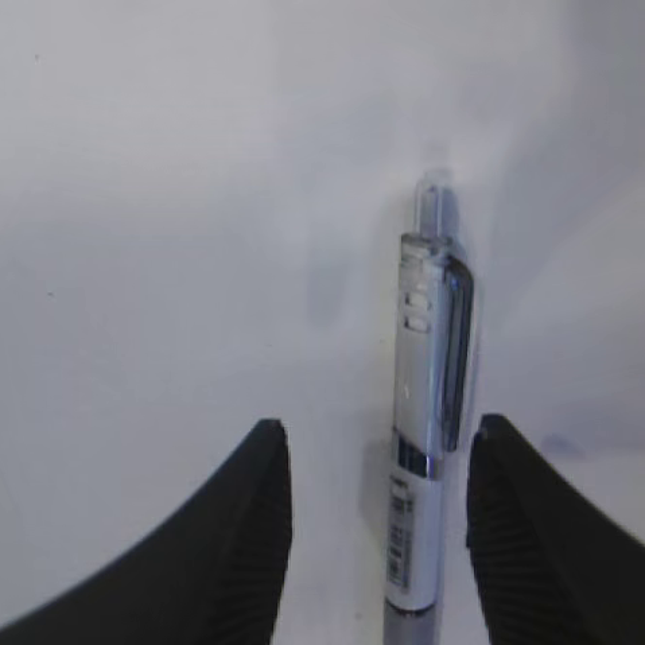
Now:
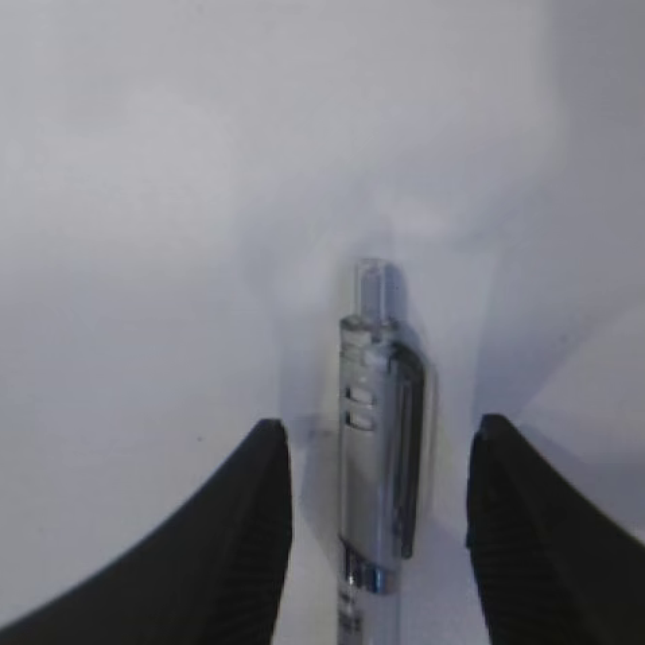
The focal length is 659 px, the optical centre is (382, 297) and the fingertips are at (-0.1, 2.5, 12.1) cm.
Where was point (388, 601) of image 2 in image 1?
[435, 486]
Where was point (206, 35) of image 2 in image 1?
out of view
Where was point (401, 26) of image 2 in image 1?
out of view
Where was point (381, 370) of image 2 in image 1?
[437, 279]
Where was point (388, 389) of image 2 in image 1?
[442, 297]
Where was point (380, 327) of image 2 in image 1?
[437, 241]
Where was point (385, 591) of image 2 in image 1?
[433, 477]
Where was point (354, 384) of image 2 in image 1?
[413, 291]
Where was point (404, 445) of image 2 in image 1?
[454, 348]
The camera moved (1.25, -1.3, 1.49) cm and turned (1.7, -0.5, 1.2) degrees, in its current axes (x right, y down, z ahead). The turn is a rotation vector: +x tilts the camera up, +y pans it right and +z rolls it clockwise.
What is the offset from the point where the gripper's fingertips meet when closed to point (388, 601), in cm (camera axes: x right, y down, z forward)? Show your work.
Same point in image 1: (435, 486)
Lens distortion: small
With the camera's turn undone = (435, 486) rotated by (-1.7, 0.5, -1.2) degrees = (445, 506)
Parallax in y = 506 - 601 = -95 px
Pixels from centre = 506 - 297 = 209 px
Depth = (focal length * move down - pixels from centre * move ahead) / parallax = (659 * (-1.3) - 209 * 1.49) / (-95) = (-856.7 - 311.41) / (-95) = -1168.11 / (-95) = 12.3 cm
Right of the camera = (x - centre x) * depth / focal length = (388 - 382) * 12.3 / 659 = 0.1 cm
Down from the camera = (y - centre y) * depth / focal length = (601 - 297) * 12.3 / 659 = 5.7 cm
From the fingertips = (right, down, depth) - fingertips = (0.1, 5.7, 12.3) - (-0.1, 2.5, 12.1) = (0.2, 3.2, 0.2) cm
Between the fingers? no
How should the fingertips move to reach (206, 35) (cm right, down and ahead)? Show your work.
Same point in image 1: out of view, so can't triangulate
Depth by eye ≈ 11.8 cm
Right of the camera = (x - centre x) * depth / focal length = (206 - 382) * 11.8 / 659 = -3.2 cm
Down from the camera = (y - centre y) * depth / focal length = (35 - 297) * 11.8 / 659 = -4.7 cm
From the fingertips = (right, down, depth) - fingertips = (-3.2, -4.7, 11.8) - (-0.1, 2.5, 12.1) = (-3.1, -7.2, -0.3) cm
Between the fingers? no
